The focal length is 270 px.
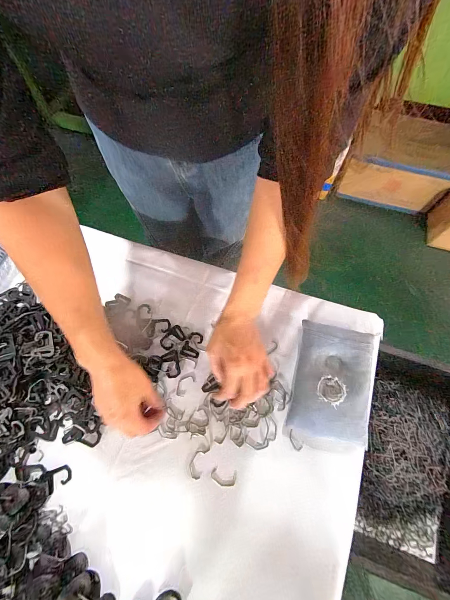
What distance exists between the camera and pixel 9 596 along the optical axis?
0.335 metres

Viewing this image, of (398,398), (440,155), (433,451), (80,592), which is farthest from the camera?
(440,155)

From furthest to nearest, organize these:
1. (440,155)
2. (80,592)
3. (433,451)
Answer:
(440,155) → (433,451) → (80,592)

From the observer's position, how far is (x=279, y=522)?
36.7cm

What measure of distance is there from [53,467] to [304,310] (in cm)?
45.1

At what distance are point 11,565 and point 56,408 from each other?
0.602 feet

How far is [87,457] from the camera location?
0.394 metres

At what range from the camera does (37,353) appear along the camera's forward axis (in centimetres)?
40.2

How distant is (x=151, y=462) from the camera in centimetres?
39.1

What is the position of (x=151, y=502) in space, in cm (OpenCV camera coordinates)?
(-10.2, 28.0, 37.3)

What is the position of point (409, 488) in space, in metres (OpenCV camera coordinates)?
(0.304, 0.310, 0.443)

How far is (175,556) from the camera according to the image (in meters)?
0.352

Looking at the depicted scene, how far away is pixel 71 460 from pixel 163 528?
16.2 centimetres

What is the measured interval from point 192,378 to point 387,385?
0.409 metres

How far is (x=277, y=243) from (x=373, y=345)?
245mm

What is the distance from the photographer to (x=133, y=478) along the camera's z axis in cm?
38.3

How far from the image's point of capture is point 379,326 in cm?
45.5

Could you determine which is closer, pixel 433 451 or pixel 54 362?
pixel 54 362

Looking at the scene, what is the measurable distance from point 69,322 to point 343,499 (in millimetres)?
424

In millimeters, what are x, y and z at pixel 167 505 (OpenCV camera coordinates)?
(-79, 283, 372)

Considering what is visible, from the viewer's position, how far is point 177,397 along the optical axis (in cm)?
42.0

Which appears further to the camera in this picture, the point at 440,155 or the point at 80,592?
the point at 440,155

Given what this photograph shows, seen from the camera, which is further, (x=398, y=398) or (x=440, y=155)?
(x=440, y=155)
